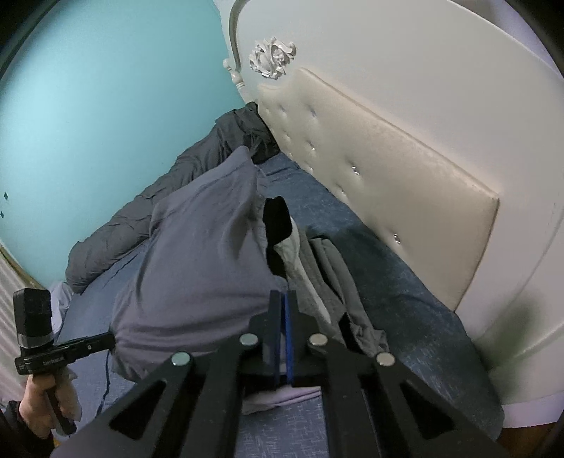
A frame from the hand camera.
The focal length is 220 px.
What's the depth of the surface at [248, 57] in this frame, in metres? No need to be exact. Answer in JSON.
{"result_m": 0.49}
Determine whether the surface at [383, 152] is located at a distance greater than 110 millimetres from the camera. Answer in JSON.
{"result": true}
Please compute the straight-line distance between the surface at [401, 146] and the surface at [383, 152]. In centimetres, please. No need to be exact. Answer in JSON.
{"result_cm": 4}
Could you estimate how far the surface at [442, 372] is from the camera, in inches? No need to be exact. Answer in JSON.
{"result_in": 7}
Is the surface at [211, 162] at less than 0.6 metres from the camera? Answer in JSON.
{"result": false}
